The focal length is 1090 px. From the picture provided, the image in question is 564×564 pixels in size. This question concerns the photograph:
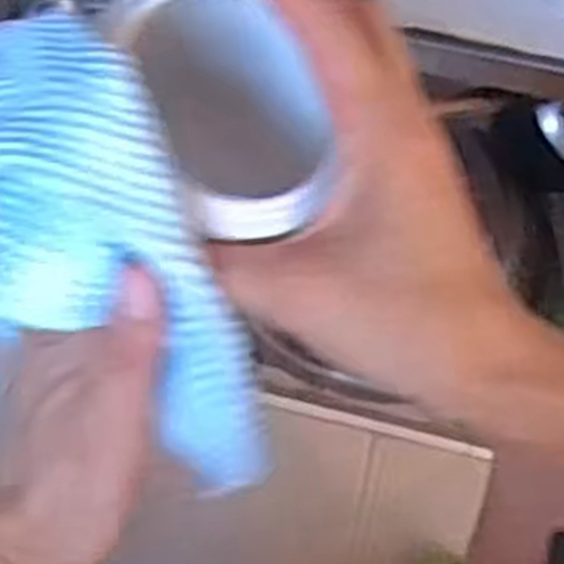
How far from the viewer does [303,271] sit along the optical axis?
13.17 inches

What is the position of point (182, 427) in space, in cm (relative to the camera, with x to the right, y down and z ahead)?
(-3.3, 4.8, 36.7)

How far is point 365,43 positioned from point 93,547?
18.5 centimetres

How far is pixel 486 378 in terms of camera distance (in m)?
0.329

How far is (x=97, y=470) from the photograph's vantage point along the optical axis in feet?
1.143

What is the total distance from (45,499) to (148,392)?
4.7cm

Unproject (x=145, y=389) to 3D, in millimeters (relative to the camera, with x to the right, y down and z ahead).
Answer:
(-43, 34, 345)

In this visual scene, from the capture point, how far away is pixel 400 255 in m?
0.333

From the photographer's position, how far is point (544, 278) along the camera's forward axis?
88.9 cm

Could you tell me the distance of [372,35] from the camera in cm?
35.3

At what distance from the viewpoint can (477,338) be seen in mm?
330

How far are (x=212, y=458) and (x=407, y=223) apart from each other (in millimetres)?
110

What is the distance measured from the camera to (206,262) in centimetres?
32.6

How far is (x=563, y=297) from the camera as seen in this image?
2.941ft

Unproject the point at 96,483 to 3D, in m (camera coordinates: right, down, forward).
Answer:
(-0.059, 0.064, 0.350)

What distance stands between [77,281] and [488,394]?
0.415 feet

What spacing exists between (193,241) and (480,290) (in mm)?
87

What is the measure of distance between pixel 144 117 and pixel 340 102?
0.065 metres
